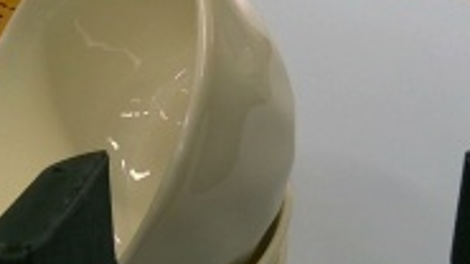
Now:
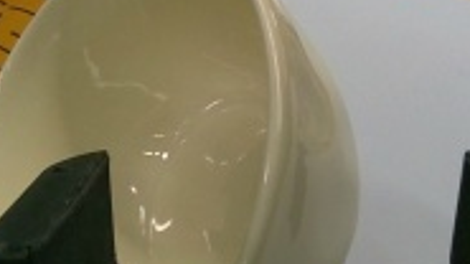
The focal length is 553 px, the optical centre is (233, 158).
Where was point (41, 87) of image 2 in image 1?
[31, 61]
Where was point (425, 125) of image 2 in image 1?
[395, 106]
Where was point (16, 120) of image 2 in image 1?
[9, 90]
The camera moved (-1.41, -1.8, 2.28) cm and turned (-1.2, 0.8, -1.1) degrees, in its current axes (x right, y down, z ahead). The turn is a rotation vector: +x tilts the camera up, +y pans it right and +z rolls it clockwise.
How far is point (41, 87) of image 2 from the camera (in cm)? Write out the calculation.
Match in image 1: (31, 61)
Lens distortion: small
Corrected for the turn = (31, 61) rotated by (1.2, -0.8, 1.1) degrees = (23, 44)
Disparity in y = 44 − 87 = -43 px
Pixels from centre = 44 − 158 = -114 px
Depth = (focal length × move down − pixels from centre × move ahead) / disparity = (553 × (-1.8) − (-114) × 2.28) / (-43) = (-995.4 − (-259.92)) / (-43) = -735.48 / (-43) = 17.1 cm
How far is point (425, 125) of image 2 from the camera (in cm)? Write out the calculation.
Match in image 1: (395, 106)
Lens distortion: small
Corrected for the turn = (395, 106) rotated by (1.2, -0.8, 1.1) degrees = (388, 98)
Disparity in x = 388 − 425 = -37 px
Pixels from centre = 388 − 233 = 155 px
Depth = (focal length × move right − pixels from centre × move ahead) / disparity = (553 × (-1.41) − 155 × 2.28) / (-37) = (-779.73 − 353.4) / (-37) = -1133.13 / (-37) = 30.6 cm
